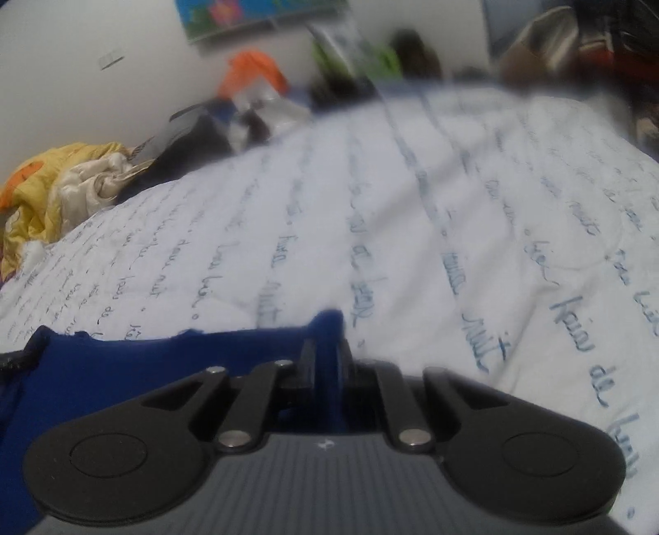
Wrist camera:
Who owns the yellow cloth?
Can't tell from the photo.
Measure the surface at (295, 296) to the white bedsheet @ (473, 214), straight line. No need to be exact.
16 cm.
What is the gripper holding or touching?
Dark blue fabric.
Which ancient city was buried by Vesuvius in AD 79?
Pompeii was buried when Mount Vesuvius erupted in AD 79.
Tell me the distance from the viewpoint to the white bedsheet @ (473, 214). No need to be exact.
23 cm.
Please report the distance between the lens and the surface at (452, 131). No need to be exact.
36 cm.
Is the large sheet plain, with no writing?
No, it has writing on it.
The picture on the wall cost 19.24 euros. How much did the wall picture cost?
19.24 euros.
